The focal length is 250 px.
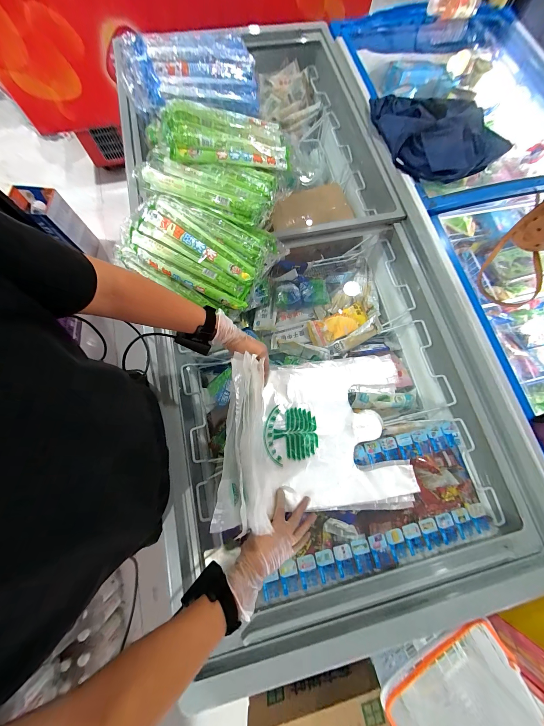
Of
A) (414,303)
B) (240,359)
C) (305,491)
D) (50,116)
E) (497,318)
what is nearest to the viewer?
(240,359)

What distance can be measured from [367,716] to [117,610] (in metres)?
1.06

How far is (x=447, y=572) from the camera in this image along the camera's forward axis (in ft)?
1.59

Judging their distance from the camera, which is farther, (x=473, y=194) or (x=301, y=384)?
(x=473, y=194)

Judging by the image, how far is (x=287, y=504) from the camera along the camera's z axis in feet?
1.67

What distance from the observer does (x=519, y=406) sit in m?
0.59

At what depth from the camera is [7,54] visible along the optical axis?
1022 mm

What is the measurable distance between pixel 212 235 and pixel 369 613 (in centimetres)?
82.6

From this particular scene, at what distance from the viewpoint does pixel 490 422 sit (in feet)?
1.96

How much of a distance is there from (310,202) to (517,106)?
3.342 feet

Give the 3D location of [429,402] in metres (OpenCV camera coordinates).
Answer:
(0.456, 0.116, 0.712)

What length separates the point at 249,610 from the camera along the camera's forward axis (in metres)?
0.37

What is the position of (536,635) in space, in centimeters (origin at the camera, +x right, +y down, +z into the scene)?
(68.7, 70.8, 63.9)

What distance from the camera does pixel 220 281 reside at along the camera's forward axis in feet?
1.76

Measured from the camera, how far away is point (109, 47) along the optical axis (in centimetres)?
105.4

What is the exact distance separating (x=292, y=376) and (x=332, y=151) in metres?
0.88

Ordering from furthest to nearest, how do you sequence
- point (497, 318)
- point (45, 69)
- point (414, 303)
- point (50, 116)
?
point (50, 116), point (45, 69), point (497, 318), point (414, 303)

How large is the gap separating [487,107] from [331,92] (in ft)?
2.47

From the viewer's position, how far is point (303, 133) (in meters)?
0.96

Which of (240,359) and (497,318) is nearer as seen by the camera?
(240,359)

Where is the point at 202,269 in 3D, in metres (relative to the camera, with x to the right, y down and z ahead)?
(-0.152, -0.204, 0.538)

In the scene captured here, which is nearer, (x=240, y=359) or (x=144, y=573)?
(x=240, y=359)

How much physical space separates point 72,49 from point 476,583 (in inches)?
87.90
